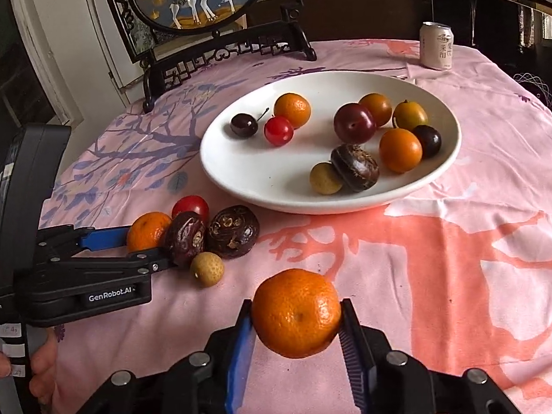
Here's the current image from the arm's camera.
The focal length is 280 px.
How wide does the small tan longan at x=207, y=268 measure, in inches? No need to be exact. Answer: 1 in.
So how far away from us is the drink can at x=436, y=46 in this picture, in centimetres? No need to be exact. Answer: 35 cm.
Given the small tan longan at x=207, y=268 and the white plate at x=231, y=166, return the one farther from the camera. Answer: The white plate.
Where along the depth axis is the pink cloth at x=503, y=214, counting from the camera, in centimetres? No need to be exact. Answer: 18 cm.
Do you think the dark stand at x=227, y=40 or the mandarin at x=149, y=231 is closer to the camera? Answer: The mandarin.
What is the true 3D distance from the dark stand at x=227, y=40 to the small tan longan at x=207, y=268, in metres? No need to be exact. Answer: 0.55 m.
